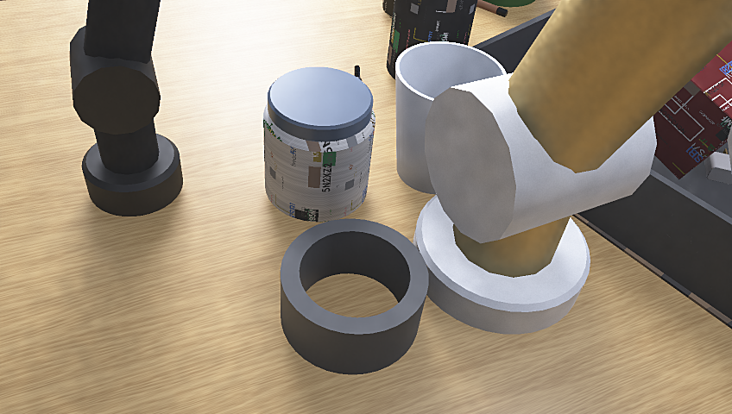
Operator: I'd like the distance from the camera to the point at (340, 241). (Unit: mm) Roughly is fine. Answer in JSON.
Robot: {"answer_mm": 489}
Operator: I'd like the distance from the camera to the jar at pixel (318, 143). (Unit: mm) Roughly is fine. Answer in JSON.
Robot: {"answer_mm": 492}
Operator: I'd like the distance from the camera to the charger at pixel (718, 167). (Unit: mm) Roughly is fine. Answer in JSON.
Robot: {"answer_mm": 618}
